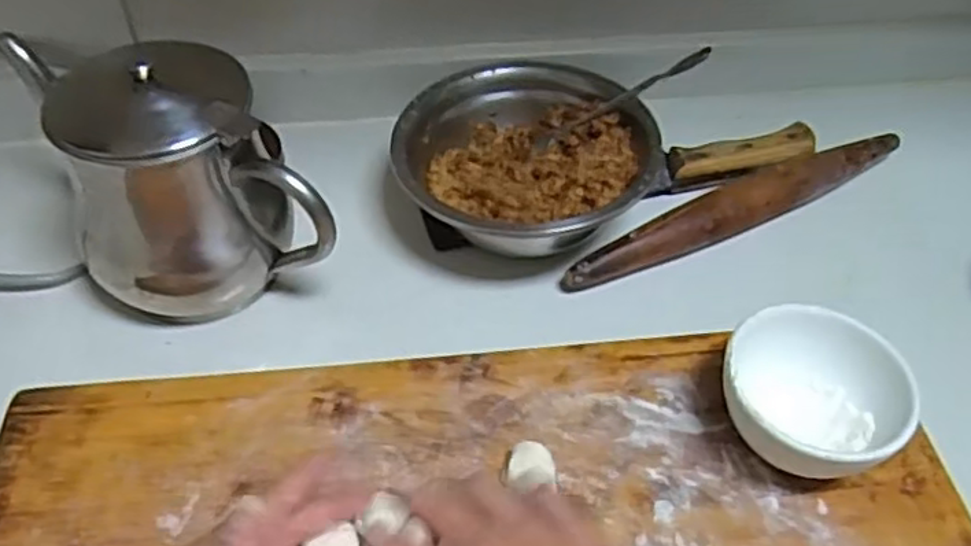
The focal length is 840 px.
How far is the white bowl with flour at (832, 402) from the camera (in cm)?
44.3
